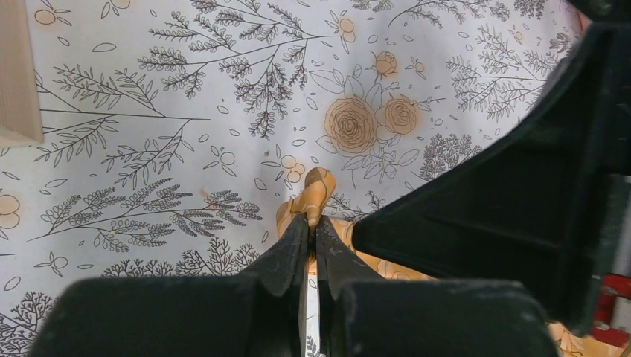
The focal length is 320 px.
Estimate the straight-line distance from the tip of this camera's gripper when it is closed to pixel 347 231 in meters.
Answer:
0.059

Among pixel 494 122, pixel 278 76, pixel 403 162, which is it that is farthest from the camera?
pixel 494 122

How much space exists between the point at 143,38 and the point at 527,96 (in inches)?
11.83

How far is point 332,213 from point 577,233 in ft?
0.423

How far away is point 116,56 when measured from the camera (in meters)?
0.174

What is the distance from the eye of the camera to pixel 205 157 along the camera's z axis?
18.4 cm

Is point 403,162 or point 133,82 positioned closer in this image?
point 133,82

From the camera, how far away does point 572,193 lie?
0.103m

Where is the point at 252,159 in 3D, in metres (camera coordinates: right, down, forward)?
(-0.039, -0.014, 0.193)

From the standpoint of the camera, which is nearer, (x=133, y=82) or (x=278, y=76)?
(x=133, y=82)

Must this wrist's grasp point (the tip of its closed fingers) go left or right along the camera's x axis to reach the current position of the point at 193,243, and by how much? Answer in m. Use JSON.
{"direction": "left", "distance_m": 0.067}

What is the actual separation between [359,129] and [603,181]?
141mm

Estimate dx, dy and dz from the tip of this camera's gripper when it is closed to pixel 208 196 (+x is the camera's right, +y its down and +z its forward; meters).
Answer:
(-0.060, -0.010, 0.034)

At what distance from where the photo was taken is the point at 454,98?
0.250 m

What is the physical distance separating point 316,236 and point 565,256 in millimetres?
81

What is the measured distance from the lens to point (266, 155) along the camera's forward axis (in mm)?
196

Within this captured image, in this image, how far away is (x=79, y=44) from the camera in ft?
0.553

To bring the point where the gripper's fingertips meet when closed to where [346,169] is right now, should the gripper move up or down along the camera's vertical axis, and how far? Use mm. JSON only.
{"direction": "up", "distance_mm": 27}

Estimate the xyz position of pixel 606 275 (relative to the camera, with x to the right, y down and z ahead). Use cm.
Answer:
(8.3, 2.7, 9.1)

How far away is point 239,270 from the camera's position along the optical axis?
18.5 centimetres

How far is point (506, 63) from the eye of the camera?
274mm

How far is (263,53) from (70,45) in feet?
0.337

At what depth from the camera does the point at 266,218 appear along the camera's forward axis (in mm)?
193

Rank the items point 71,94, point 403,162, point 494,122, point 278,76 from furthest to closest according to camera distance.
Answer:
point 494,122
point 403,162
point 278,76
point 71,94

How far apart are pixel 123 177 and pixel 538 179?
0.191m

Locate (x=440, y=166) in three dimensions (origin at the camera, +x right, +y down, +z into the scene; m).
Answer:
(0.092, -0.011, 0.239)

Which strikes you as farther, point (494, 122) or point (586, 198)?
point (494, 122)
